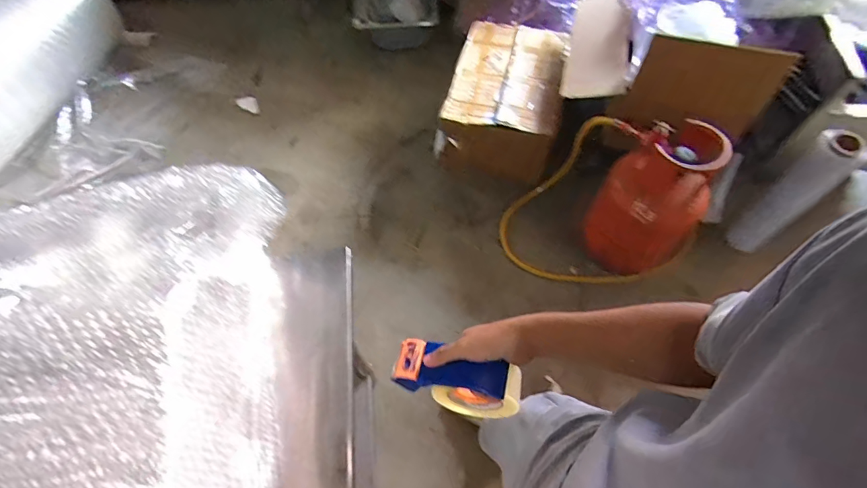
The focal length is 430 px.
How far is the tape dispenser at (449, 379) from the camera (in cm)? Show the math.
Opposite edges: (395, 362), (520, 399)
Physical span ≈ 18.5 cm
Span in pixels = √((520 − 395)² + (399 − 362)²) = 130 px
Distance from the camera = focal length × physical span ÷ span in pixels = 430 × 18.5 ÷ 130 = 61.2 cm
